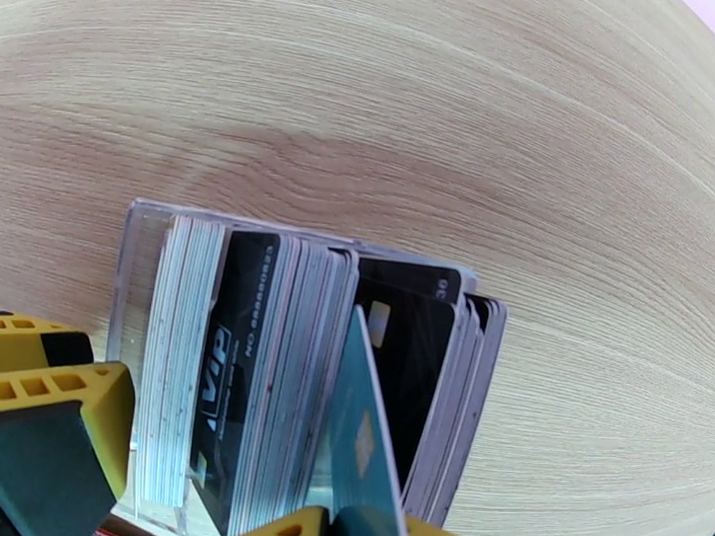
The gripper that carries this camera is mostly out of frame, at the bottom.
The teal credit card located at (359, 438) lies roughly 1.1 in from the fingertips.
